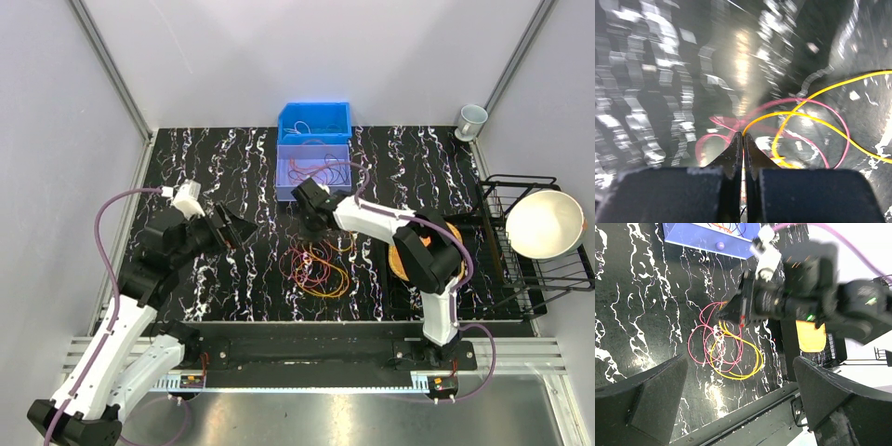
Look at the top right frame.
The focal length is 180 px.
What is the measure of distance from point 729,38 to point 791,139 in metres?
0.106

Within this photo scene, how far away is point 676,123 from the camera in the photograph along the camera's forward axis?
0.210 metres

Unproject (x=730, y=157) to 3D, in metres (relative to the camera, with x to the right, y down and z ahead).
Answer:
(-0.007, 0.022, 0.093)

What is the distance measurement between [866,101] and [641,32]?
0.204 meters

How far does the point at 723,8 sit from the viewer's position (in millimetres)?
138

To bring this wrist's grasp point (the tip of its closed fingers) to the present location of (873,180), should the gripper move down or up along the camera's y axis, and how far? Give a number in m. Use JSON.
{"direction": "down", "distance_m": 0.043}

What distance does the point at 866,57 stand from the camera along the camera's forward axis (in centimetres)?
12.5

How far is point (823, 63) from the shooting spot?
0.444 feet

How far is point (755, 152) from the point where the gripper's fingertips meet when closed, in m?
0.050

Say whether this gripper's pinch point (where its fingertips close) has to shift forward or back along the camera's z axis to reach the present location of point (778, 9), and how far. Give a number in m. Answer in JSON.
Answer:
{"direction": "back", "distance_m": 0.021}

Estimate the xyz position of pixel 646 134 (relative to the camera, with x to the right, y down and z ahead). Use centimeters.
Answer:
(-12.9, 2.7, 23.6)

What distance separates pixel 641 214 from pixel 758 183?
2.2 centimetres

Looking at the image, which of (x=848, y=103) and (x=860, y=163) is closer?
(x=848, y=103)

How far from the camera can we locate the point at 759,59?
14.8 cm

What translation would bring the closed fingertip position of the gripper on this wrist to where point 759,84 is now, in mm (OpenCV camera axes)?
(14, -44, 9)

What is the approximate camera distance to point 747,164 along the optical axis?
0.086 m

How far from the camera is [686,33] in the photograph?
0.156 meters

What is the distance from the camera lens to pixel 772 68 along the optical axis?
14.8 cm

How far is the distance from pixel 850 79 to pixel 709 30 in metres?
0.117

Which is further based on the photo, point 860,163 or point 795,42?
point 860,163

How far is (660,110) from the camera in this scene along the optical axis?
0.208 metres

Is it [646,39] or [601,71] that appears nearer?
[646,39]

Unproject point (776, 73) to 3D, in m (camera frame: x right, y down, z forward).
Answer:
(0.025, -0.033, 0.149)

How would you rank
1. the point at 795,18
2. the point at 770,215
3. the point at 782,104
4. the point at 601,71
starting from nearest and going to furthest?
the point at 770,215, the point at 795,18, the point at 782,104, the point at 601,71

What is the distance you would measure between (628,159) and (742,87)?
22.9 centimetres

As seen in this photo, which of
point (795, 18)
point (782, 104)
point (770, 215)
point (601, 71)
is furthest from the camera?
point (601, 71)
